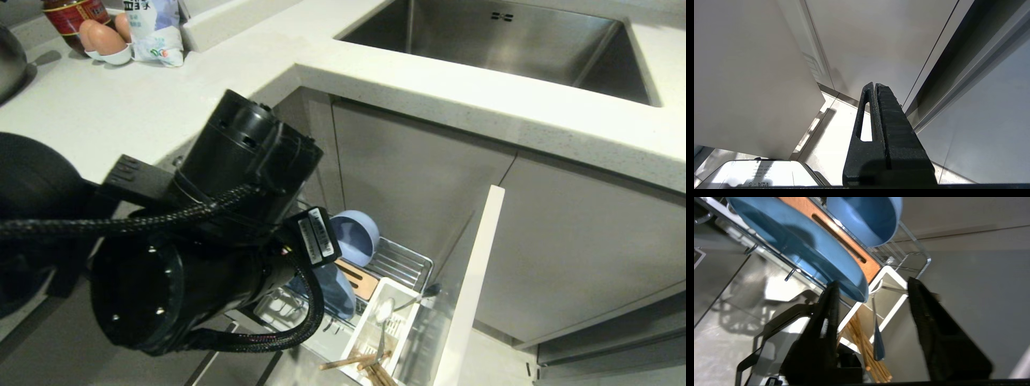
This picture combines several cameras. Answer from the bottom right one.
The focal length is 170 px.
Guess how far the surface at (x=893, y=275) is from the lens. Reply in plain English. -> Estimated at 30.6 centimetres.
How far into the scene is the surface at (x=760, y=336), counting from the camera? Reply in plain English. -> I'd say 81.9 centimetres.
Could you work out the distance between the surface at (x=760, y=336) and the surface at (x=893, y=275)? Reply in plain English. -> Around 78.4 centimetres.
